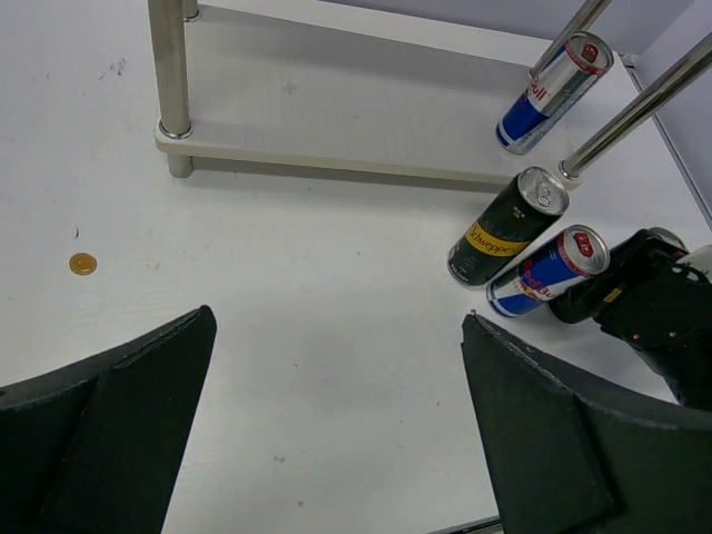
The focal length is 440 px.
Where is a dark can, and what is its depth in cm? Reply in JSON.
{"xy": [532, 203], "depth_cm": 38.6}
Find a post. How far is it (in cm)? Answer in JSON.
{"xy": [693, 58], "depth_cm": 39.3}
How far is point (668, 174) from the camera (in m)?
0.716
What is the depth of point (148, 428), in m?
0.104
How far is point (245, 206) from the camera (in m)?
0.471
